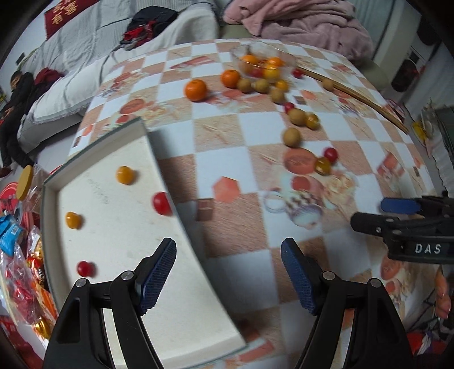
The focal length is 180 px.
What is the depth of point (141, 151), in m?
0.21
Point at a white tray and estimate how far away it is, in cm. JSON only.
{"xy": [189, 328], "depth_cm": 13.3}
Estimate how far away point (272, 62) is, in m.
0.26
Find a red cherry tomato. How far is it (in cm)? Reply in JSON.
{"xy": [161, 205], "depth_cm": 16.6}
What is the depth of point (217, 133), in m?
0.23
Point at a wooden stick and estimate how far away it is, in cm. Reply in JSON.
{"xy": [312, 75], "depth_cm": 28.8}
